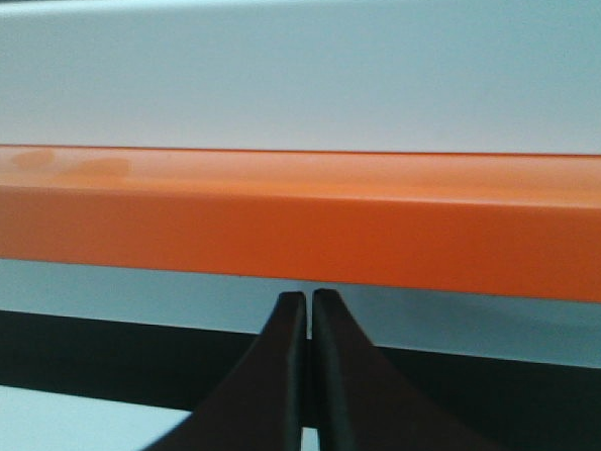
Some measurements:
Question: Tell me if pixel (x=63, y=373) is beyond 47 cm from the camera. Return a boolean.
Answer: false

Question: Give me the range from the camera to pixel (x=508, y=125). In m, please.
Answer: 0.110 m

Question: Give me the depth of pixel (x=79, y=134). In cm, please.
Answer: 13.6 cm

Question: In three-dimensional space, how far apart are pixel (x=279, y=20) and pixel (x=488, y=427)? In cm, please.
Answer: 15.0 cm

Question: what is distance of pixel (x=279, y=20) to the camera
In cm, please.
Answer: 10.8 cm

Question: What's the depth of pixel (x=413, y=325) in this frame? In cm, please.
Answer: 16.4 cm

